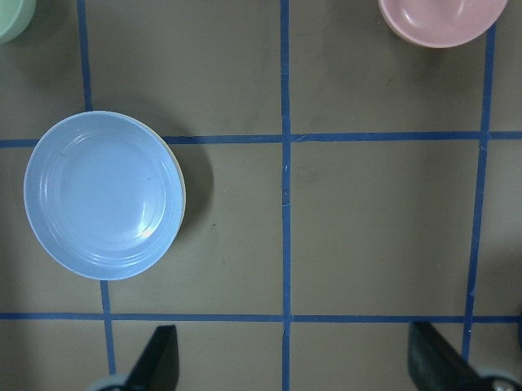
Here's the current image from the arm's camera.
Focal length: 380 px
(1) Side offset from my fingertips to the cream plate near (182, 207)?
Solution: left: 109 mm
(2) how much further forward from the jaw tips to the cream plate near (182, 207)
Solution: approx. 287 mm
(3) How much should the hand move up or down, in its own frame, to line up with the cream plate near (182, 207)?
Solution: up: 16 mm
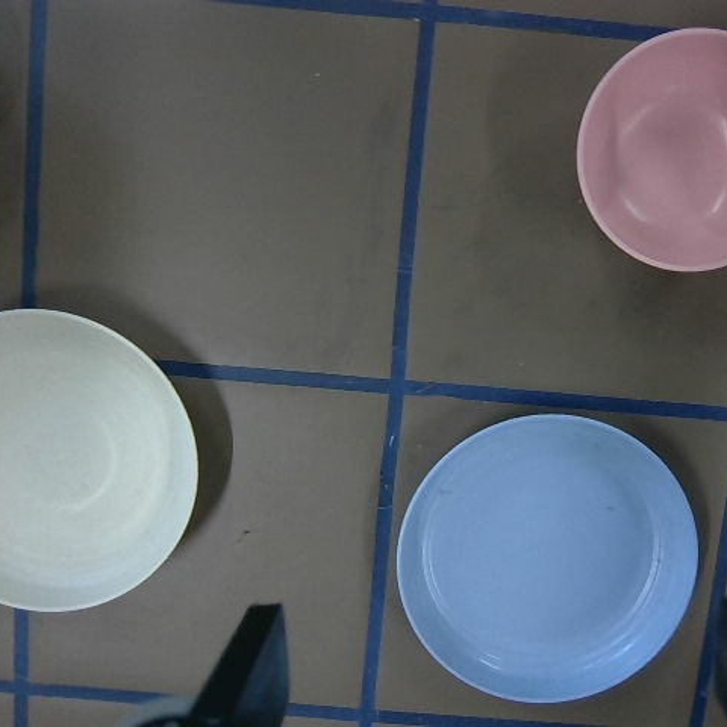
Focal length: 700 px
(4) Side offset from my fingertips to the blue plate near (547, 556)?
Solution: right: 57 mm
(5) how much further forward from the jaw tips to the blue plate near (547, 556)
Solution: approx. 316 mm
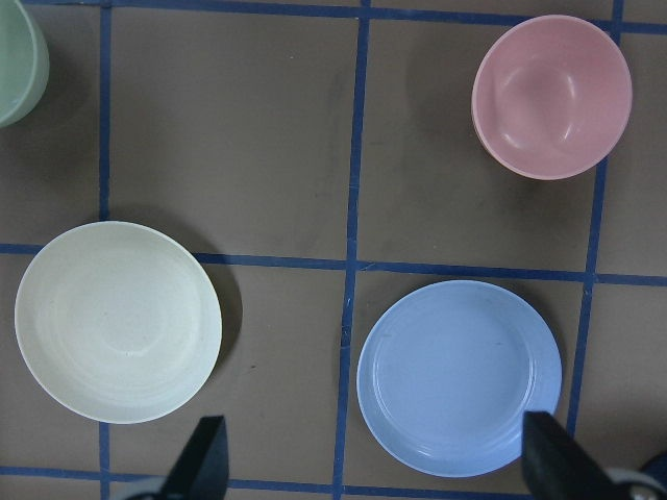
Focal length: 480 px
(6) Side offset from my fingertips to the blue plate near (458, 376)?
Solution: right: 109 mm
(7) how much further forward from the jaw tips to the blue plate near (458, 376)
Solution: approx. 322 mm
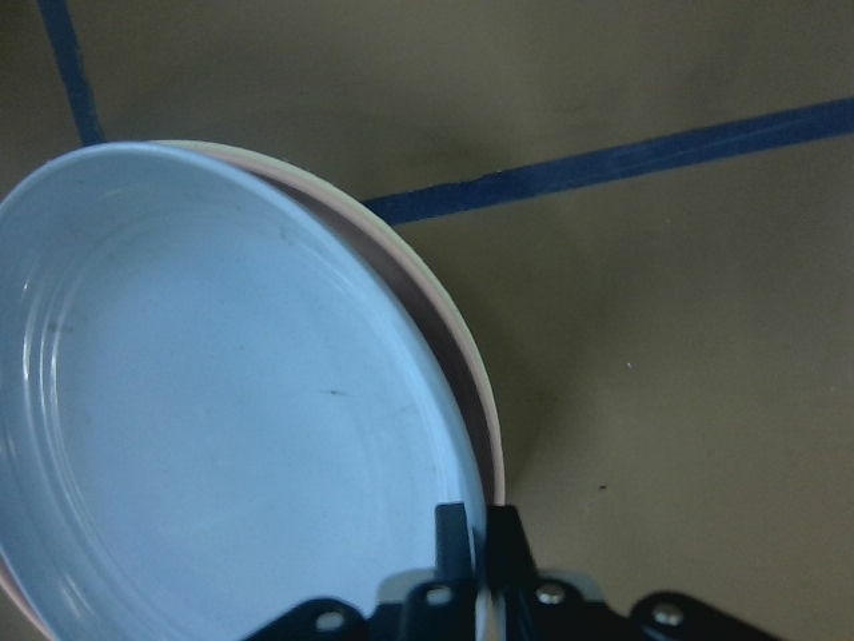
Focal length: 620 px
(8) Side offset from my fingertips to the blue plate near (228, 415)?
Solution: left: 82 mm
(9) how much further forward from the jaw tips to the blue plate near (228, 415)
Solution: approx. 54 mm
